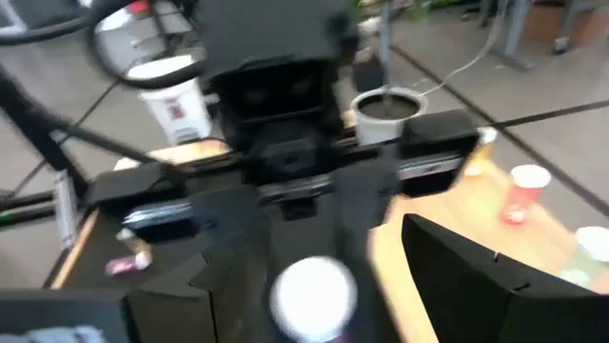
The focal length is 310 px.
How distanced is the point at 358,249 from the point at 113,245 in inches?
23.92

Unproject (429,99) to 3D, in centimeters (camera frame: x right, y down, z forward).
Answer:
(102.3, -60.9, 253.5)

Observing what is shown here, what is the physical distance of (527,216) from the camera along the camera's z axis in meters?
0.324

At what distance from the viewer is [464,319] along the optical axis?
7.1cm

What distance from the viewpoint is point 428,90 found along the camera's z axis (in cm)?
266.2

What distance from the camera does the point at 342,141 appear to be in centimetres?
15.8

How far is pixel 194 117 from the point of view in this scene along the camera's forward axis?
245.5 cm

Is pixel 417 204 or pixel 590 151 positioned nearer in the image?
pixel 417 204

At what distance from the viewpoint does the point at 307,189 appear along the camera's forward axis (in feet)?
0.521

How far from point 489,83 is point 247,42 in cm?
301.6

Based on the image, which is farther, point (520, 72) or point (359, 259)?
point (520, 72)

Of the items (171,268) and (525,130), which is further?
(525,130)

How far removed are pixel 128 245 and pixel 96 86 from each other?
4090 mm

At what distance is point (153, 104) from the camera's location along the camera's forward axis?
2.326 meters

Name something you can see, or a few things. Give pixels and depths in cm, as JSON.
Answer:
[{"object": "cap", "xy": [309, 295], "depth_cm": 10.7}]

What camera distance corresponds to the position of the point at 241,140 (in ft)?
0.474

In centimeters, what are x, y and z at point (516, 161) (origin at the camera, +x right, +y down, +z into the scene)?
(125.9, -7.1, 182.6)

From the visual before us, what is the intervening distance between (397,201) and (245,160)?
268mm
